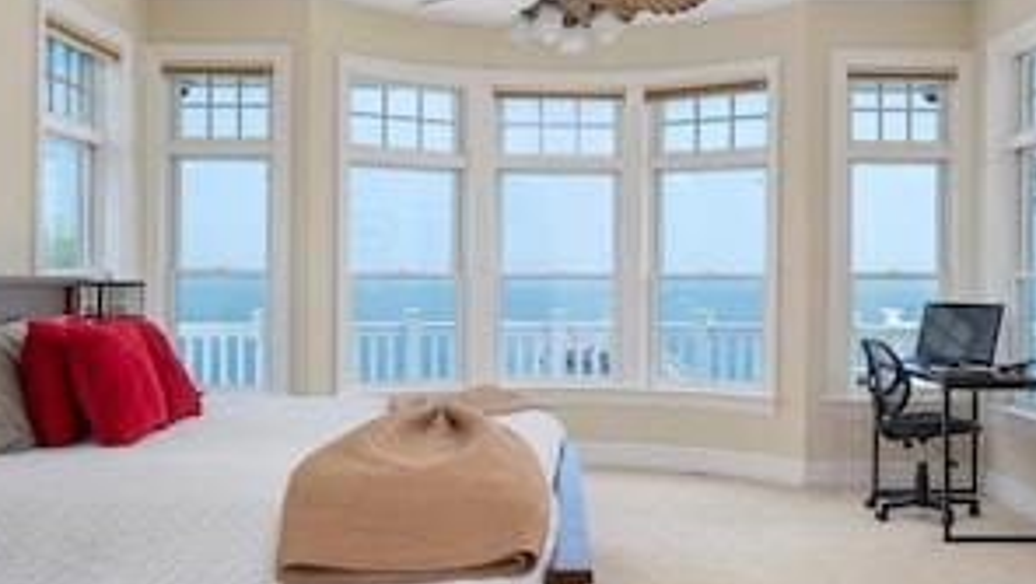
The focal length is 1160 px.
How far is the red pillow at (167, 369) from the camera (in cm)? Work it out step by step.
Edges: (142, 316), (182, 421)
True span ~ 42.6 cm
Span in pixels = sqrt((182 - 142)**2 + (421 - 316)**2) = 112 px
Distance from the camera = focal length * true span / span in pixels = 1160 * 42.6 / 112 = 441.2 cm
